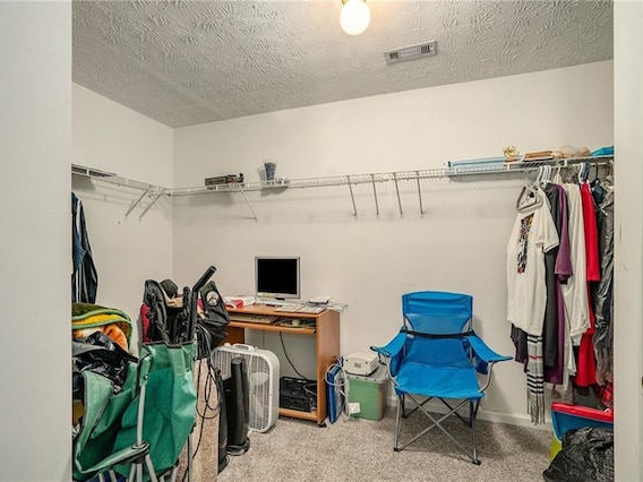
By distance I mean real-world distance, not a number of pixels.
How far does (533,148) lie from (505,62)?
641 millimetres

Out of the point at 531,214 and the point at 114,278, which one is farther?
the point at 114,278

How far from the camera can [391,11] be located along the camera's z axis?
1832 millimetres

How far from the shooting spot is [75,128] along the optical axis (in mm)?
2578

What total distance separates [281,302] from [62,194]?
231cm

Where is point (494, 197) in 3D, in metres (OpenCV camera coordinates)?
(1.30, -0.33, 2.53)

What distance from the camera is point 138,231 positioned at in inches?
124

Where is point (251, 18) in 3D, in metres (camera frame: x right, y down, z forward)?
(-0.38, -1.22, 1.85)

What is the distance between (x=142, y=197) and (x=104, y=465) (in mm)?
2599

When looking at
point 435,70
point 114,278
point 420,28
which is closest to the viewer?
point 420,28

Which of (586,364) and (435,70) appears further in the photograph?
(435,70)

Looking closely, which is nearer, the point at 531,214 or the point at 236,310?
the point at 531,214

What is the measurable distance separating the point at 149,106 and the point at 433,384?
3201 millimetres

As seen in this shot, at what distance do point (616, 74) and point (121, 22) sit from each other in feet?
7.44

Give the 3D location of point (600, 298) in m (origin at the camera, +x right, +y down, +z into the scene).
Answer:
(1.63, 0.34, 1.96)

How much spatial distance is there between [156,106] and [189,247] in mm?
1360

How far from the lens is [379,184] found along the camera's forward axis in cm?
282

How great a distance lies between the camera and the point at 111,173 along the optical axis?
108 inches

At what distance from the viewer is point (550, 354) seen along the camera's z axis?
2.06 meters

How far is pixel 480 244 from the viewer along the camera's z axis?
257 cm

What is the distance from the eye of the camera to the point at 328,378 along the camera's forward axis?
8.39ft

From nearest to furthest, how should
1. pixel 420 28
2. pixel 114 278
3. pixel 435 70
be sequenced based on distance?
1. pixel 420 28
2. pixel 435 70
3. pixel 114 278

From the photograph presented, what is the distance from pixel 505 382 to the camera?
2500 mm
